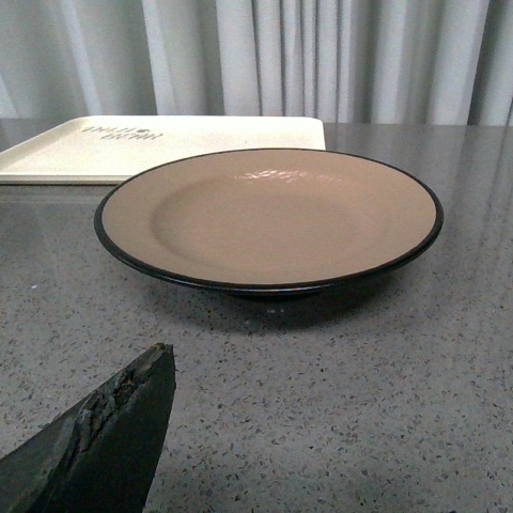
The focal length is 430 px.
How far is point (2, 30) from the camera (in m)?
0.652
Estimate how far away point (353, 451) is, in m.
0.174
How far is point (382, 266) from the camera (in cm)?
21.1
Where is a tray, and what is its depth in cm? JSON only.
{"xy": [175, 150], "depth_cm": 54.7}
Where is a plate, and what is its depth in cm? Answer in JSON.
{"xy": [271, 214], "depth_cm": 33.2}
